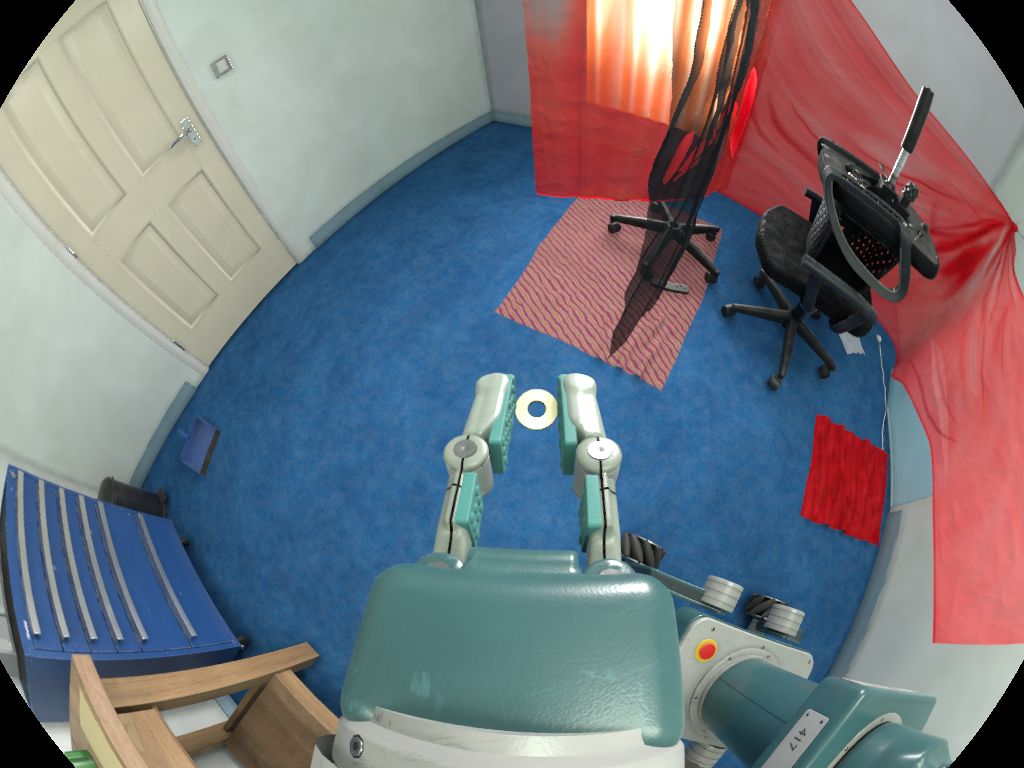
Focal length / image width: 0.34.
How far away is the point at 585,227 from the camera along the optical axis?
5.025 feet

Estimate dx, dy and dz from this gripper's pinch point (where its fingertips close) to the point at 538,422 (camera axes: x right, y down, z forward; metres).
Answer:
(0.002, 0.005, 0.009)

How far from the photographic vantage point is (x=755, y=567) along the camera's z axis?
2.796 feet

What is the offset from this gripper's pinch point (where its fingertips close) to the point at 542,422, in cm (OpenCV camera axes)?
(0.3, 0.5, 0.9)

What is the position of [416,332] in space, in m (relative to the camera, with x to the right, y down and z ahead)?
(-0.381, -0.206, 1.355)

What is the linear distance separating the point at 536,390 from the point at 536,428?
1.5cm

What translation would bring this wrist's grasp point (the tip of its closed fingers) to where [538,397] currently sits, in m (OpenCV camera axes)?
(0.002, -0.004, 0.014)

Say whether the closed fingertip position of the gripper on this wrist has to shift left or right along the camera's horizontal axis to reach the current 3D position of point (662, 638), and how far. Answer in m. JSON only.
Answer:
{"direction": "right", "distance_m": 0.016}

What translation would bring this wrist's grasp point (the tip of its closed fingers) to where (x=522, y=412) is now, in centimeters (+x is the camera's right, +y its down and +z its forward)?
(-0.4, 0.1, 1.1)

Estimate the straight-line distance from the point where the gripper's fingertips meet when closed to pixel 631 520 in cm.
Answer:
102.4

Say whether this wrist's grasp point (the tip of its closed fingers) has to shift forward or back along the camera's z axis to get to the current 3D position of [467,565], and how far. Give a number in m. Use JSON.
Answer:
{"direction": "back", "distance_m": 0.060}

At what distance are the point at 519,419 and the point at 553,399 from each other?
1.5cm

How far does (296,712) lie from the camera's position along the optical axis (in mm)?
559

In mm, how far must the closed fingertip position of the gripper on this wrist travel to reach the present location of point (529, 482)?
997

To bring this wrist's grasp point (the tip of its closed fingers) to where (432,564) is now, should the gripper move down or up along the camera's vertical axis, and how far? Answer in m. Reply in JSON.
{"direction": "down", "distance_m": 0.029}

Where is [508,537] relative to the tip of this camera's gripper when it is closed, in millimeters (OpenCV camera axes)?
(-19, 460, 881)

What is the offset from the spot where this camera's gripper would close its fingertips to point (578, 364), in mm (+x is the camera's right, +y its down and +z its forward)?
(228, -78, 1108)

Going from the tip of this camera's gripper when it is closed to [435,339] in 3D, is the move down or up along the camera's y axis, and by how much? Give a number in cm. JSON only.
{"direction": "up", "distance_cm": 18.2}

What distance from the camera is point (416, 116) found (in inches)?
66.40

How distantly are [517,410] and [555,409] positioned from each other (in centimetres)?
1.4
